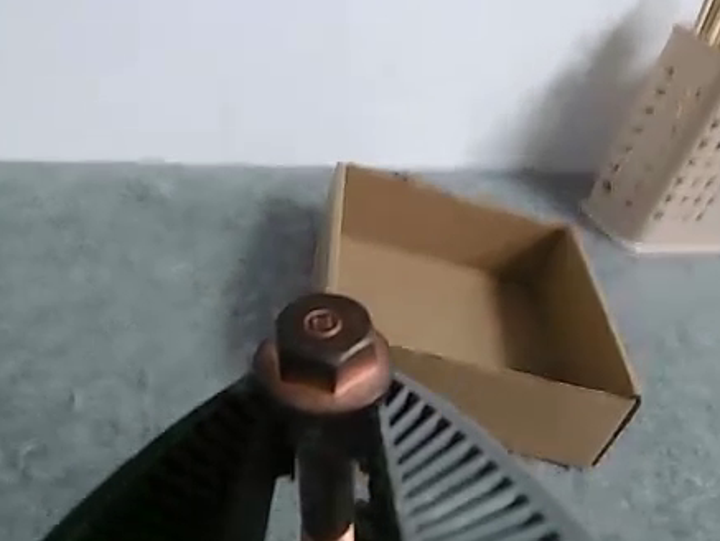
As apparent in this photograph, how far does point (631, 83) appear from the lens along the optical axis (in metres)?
0.62

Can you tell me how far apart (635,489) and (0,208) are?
1.147 feet

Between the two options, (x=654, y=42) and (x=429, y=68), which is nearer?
(x=429, y=68)

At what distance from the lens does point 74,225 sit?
393 mm

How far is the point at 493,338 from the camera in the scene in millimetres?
423

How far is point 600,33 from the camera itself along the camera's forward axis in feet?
1.87

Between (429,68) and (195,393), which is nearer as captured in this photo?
(195,393)

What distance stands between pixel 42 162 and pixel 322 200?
0.17m

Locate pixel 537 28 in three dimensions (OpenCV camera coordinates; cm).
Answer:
(12.9, -17.5, 53.9)

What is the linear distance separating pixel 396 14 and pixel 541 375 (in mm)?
246

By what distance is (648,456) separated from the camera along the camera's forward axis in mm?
387

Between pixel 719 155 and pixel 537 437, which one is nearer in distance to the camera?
pixel 537 437

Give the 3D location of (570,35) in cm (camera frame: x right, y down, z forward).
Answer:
(15.8, -17.6, 55.7)

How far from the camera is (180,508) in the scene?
0.09 meters

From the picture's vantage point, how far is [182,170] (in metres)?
0.46

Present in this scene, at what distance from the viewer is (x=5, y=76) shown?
1.300 ft

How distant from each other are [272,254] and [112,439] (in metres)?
0.16

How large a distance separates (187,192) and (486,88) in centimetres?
24.3

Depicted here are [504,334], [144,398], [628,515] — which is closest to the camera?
[144,398]

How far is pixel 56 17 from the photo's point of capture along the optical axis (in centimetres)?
39.0

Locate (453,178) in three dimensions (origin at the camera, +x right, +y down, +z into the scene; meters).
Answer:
(0.074, -0.072, 0.581)

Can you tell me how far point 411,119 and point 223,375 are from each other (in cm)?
27.4

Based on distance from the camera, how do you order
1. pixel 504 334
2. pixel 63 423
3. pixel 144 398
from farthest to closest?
pixel 504 334, pixel 144 398, pixel 63 423
